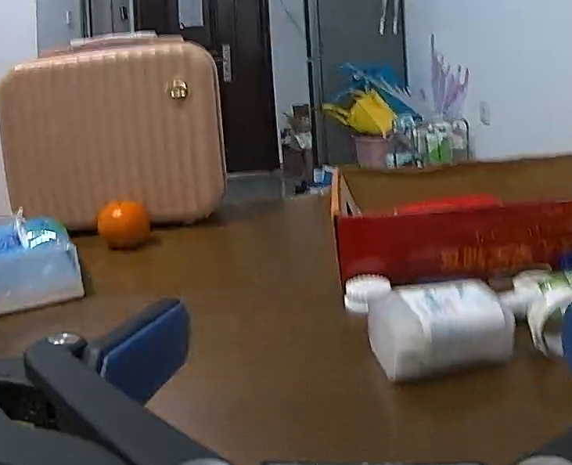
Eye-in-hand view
By my estimate, the white bottle at pixel (440, 330) is 0.4 m from the camera.
Comparing the surface at (3, 203) with the surface at (68, 225), the object at greater depth is the surface at (3, 203).
From the viewpoint of this photo, the surface at (232, 111) is 5.1 m away.
By my estimate, the surface at (260, 101) is 5.1 m from the camera.
Of the surface at (237, 254) and the surface at (78, 385), the camera is closer to the surface at (78, 385).
By my estimate, the surface at (537, 121) is 1.7 m from the camera.
